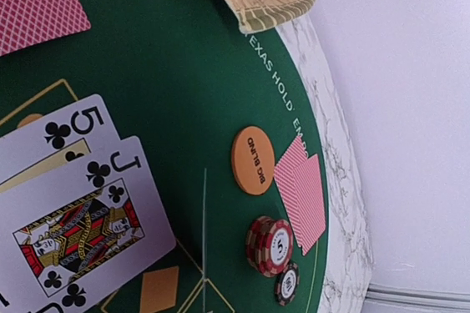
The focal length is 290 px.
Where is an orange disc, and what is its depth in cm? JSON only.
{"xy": [252, 152], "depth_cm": 19.9}
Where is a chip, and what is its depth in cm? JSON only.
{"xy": [287, 281], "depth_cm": 23.7}
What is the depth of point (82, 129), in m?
0.117
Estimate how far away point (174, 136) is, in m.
0.155
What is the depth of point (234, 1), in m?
0.151
